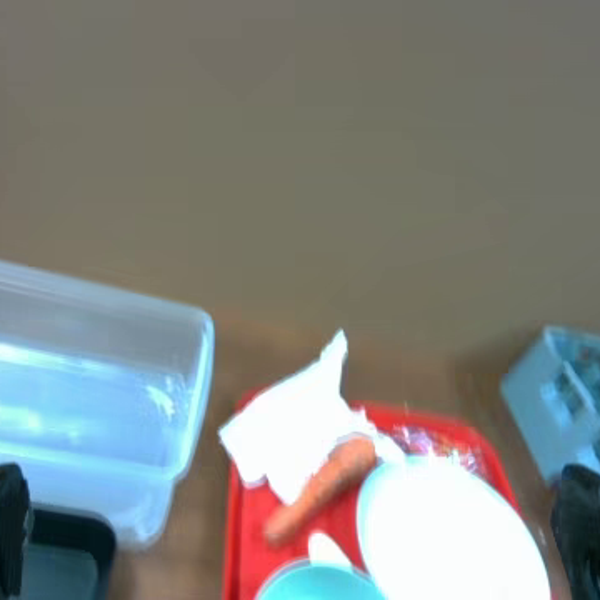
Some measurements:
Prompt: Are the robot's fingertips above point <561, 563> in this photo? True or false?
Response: True.

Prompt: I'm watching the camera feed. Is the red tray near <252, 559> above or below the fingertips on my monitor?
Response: Below.

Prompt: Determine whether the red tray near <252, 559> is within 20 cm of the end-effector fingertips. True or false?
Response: False.

